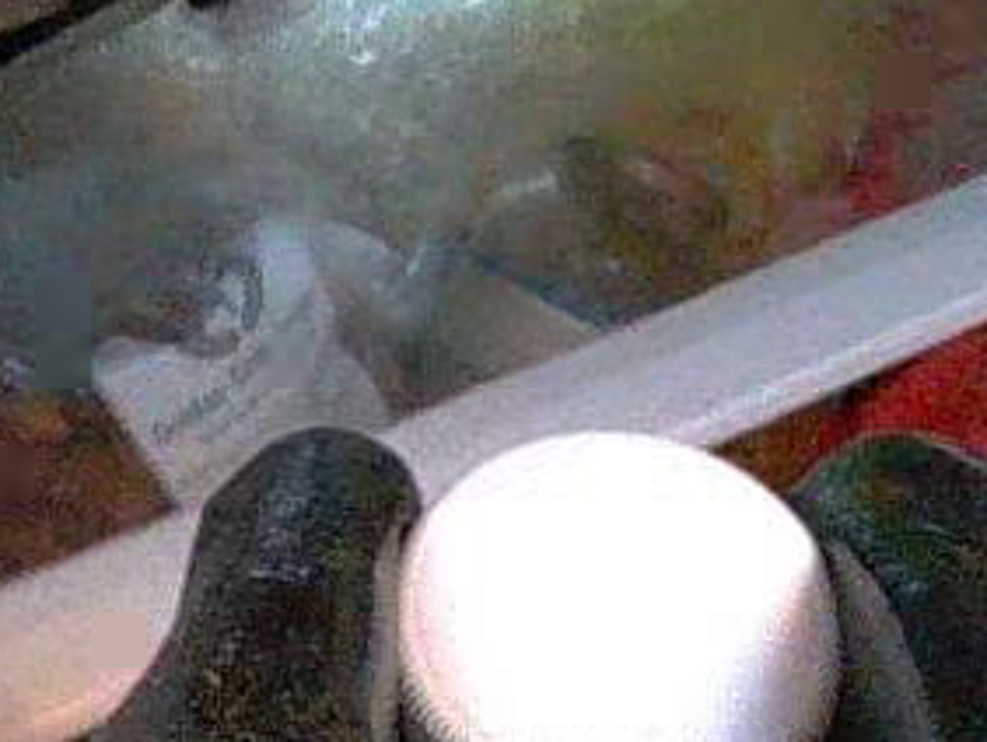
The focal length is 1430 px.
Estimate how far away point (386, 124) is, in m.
0.433
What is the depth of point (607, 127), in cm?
44.0
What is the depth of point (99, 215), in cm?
39.1
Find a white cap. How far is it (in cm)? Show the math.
Location: (617, 645)
Endpoints: (404, 666), (834, 666)
Span in the image = 834 − 404 = 430 px
True span ≈ 2.5 cm
Depth = focal length × true span / span in the image = 1430 × 2.5 / 430 = 8.3 cm
